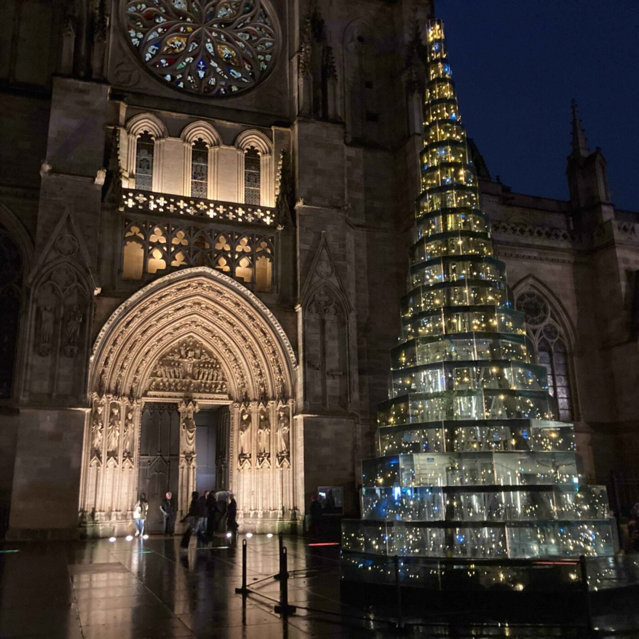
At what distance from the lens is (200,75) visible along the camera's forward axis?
1956cm

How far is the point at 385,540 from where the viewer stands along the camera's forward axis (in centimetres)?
730

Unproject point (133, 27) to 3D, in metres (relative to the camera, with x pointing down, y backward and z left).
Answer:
(-8.25, -19.17, 5.27)

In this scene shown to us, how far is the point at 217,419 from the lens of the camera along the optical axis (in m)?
19.1

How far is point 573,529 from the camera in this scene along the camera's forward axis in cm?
680

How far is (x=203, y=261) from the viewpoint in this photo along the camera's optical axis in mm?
16953

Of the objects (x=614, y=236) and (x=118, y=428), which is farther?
(x=614, y=236)

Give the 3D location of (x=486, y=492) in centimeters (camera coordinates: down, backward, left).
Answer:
(179, -698, -172)

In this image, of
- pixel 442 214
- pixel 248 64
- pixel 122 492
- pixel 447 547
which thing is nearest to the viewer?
pixel 447 547

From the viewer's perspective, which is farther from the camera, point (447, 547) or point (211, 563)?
point (211, 563)

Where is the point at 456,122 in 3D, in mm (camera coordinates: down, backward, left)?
(-2820, -9680, -1960)

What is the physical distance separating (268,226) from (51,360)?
6403mm

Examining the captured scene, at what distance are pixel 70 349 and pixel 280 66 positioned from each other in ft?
35.1

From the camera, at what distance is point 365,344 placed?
18.3m

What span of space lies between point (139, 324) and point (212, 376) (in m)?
2.62

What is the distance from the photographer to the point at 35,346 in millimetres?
14516

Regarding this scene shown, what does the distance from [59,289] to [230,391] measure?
17.0ft

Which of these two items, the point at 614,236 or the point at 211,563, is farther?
the point at 614,236

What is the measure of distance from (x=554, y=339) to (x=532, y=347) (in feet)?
8.34

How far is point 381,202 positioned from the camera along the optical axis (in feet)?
65.4

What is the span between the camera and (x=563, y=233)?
22.5 metres

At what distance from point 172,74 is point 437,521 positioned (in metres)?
16.2

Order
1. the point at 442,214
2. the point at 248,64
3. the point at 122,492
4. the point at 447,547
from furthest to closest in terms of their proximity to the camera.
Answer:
the point at 248,64
the point at 122,492
the point at 442,214
the point at 447,547
